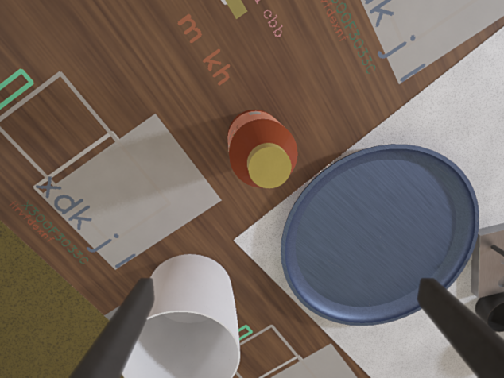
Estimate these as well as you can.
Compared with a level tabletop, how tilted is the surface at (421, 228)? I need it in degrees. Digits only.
0
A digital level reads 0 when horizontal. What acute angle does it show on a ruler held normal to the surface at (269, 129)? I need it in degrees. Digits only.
32
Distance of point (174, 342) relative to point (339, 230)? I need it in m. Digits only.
0.23
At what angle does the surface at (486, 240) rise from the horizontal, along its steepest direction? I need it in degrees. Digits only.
0
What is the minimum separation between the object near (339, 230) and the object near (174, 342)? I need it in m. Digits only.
0.06
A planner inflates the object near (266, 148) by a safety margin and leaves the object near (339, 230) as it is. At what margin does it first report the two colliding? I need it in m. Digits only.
0.05
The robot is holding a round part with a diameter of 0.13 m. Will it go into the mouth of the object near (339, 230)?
yep
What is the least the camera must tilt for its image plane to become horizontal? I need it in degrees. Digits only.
20
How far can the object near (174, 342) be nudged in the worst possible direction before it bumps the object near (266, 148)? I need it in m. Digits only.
0.12
